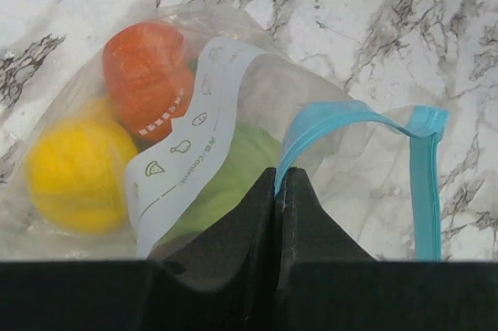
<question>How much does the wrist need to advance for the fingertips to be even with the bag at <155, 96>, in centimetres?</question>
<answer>About 9.4 cm</answer>
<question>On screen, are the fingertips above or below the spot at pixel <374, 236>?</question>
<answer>Above</answer>
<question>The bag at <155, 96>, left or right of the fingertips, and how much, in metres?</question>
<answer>Left by 0.073 m</answer>
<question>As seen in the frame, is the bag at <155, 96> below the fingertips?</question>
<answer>No</answer>
